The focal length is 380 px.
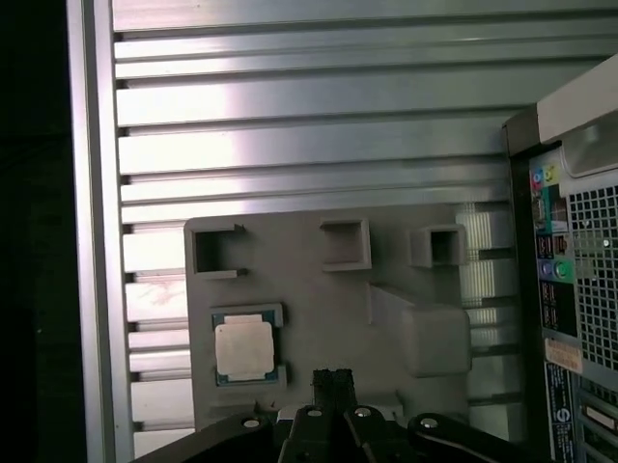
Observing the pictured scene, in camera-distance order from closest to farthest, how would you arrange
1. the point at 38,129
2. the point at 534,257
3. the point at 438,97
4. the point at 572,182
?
1. the point at 572,182
2. the point at 534,257
3. the point at 438,97
4. the point at 38,129

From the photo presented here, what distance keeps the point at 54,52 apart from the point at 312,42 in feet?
3.902

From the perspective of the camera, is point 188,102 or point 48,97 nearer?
point 188,102

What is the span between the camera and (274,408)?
0.985ft

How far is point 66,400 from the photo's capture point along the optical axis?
1127 mm

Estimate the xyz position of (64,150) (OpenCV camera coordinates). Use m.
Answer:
(-0.733, -0.258, 1.139)

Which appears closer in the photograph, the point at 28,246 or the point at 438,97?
the point at 438,97

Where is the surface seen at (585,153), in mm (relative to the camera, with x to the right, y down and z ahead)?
(178, -53, 242)

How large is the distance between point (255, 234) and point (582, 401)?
0.276m

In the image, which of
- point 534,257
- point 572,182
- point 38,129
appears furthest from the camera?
point 38,129

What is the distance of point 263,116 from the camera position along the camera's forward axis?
314 millimetres

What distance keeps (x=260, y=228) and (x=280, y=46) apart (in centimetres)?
15.3

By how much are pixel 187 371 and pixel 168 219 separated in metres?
0.124

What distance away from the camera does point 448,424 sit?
0.350 feet

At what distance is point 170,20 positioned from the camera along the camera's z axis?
1.035ft

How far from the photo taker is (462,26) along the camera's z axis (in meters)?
0.320

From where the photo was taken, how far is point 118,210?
310 millimetres

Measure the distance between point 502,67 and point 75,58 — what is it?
13.98 inches

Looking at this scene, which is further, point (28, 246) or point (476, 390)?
point (28, 246)

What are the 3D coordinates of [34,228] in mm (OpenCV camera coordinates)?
(-822, -26, 1137)

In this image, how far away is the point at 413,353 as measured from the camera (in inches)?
6.56

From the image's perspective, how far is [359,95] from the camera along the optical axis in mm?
316

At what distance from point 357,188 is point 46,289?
3.870ft
